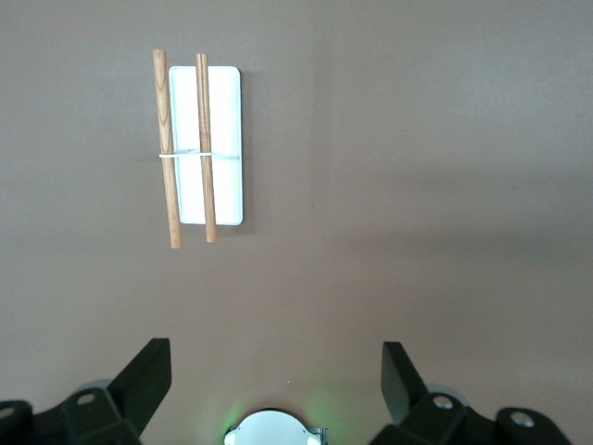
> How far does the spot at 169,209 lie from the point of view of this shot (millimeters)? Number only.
453
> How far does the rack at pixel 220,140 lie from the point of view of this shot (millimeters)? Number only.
552
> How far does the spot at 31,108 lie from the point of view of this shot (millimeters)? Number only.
557
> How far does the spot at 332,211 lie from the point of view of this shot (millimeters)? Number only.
577
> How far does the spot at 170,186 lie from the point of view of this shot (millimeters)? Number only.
447
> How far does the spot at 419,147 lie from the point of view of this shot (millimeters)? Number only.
544
